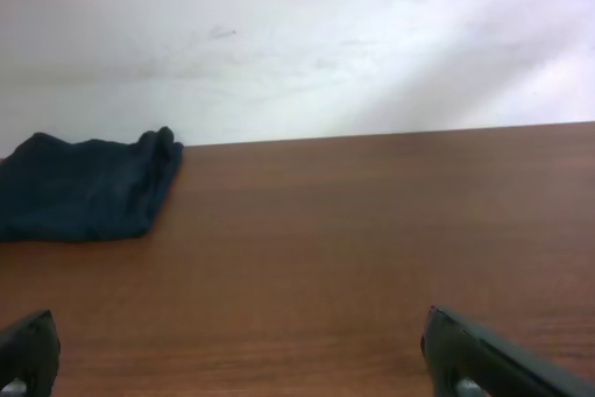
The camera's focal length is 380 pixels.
<question>The gripper needs to line up with the black garment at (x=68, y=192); what side-to-side move does that take? Measure in cm.</question>
<answer>left 22.2</answer>
<question>From the camera, how far is the black garment? Measure in cm. Just the number.</question>
<answer>47.7</answer>
